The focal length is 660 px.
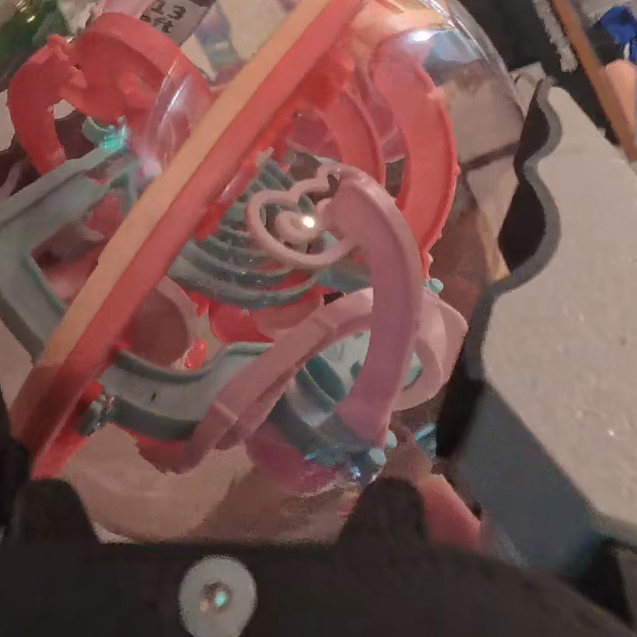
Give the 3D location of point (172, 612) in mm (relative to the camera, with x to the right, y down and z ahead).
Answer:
(-11, 21, 55)

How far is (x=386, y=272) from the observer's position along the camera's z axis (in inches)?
4.87

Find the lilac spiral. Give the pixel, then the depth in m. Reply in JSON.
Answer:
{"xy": [293, 217], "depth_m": 0.117}

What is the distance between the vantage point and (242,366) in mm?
124

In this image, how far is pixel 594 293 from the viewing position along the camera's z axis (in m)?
0.089

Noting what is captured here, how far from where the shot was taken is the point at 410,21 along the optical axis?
12.8 cm

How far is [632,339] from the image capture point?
0.084 meters

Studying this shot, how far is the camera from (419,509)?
67mm

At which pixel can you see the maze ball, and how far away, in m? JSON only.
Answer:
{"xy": [221, 213], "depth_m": 0.113}

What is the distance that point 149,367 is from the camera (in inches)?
4.67

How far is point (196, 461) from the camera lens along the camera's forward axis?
12.9cm
